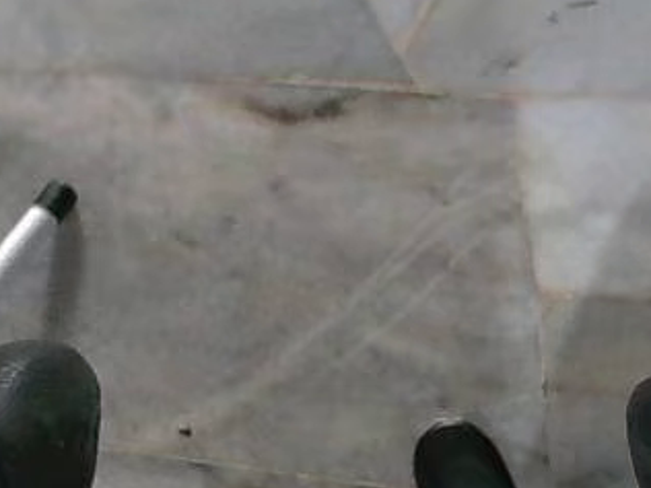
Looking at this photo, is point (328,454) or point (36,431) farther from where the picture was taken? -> point (328,454)
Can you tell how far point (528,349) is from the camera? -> about 25.3 in
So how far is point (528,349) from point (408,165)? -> about 6.8 in
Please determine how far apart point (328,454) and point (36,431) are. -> about 23.3 in
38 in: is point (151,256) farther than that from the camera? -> no
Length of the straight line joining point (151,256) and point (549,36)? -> about 14.4 in
